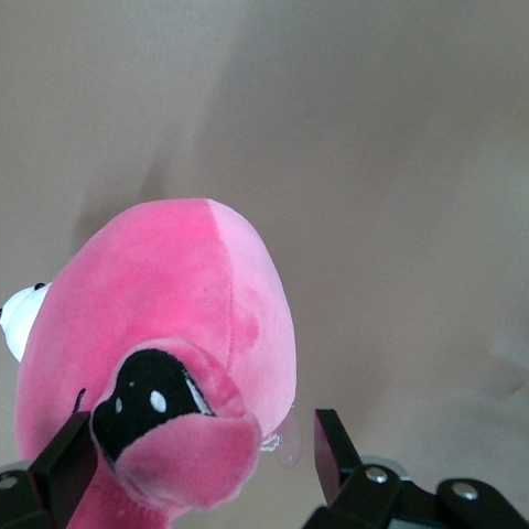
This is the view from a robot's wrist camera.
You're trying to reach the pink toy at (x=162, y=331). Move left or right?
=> It's left for the pink toy at (x=162, y=331).
